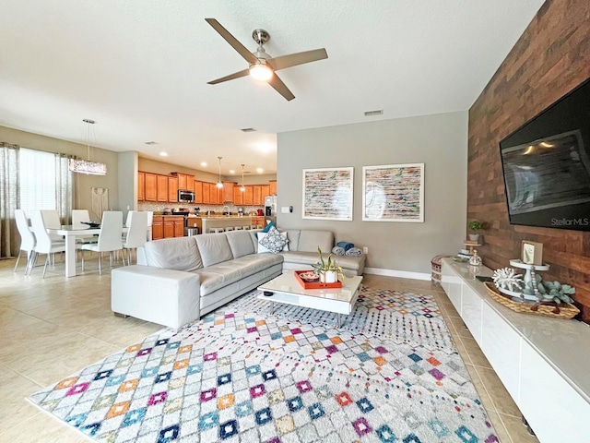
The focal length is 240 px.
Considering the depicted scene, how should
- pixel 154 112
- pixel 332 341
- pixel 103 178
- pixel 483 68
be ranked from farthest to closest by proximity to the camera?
1. pixel 103 178
2. pixel 154 112
3. pixel 483 68
4. pixel 332 341

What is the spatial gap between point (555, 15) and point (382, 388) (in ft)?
9.36

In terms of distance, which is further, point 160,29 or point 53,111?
point 53,111

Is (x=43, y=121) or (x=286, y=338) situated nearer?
(x=286, y=338)

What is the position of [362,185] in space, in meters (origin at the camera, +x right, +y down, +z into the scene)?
(1.25, -0.67, 4.45)

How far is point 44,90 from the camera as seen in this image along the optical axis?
3350 millimetres

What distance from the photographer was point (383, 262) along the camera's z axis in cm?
436

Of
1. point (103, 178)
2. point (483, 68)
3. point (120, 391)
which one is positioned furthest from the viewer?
point (103, 178)

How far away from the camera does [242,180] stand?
1073 centimetres

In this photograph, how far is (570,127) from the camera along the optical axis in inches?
51.8

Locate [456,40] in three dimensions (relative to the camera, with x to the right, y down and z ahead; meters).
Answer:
(1.50, -1.68, 2.24)

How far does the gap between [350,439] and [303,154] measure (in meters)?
4.44

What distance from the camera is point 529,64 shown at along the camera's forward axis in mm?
2035

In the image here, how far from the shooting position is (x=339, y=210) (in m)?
4.63

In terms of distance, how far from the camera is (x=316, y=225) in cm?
488

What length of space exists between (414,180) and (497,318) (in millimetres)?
3022

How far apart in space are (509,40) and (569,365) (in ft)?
8.96

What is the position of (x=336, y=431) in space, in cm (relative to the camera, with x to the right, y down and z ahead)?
(21, 107, 123)

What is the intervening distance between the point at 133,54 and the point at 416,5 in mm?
2695

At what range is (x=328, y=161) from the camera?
15.4 ft

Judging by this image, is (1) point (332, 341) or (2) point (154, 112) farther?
(2) point (154, 112)

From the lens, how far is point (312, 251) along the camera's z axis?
4.36 metres

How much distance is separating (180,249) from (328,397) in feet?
7.64
